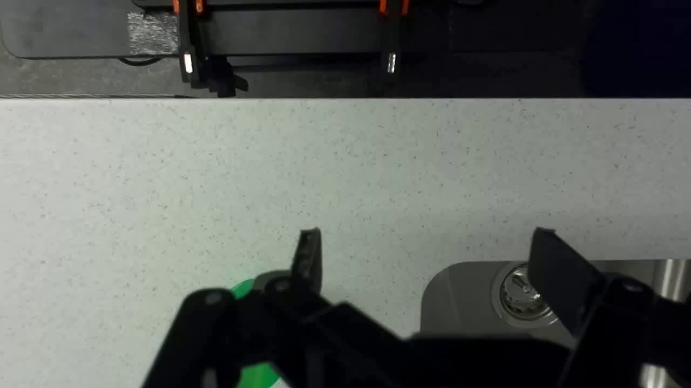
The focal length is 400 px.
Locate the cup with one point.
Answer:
(260,376)

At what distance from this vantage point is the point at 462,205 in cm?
36.4

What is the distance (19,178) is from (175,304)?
0.174 m

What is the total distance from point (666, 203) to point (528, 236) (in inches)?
5.17

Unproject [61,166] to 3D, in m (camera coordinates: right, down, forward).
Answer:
(-0.251, -0.026, 0.347)

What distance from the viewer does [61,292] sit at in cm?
36.9

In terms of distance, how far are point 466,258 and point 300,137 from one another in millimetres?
191

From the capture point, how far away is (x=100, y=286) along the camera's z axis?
36.9 centimetres

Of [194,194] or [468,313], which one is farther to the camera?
[468,313]

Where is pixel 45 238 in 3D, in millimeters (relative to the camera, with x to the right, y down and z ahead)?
(-274, 39, 359)

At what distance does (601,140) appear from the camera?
356 mm

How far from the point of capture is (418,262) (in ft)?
1.227

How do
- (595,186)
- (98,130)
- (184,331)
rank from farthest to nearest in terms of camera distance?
(595,186)
(98,130)
(184,331)

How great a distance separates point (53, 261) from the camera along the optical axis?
0.363 meters

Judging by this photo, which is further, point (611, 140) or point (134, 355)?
point (134, 355)

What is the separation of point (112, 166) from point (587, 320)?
371mm

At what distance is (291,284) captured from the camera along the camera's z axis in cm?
11.6

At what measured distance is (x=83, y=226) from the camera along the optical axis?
35.7cm
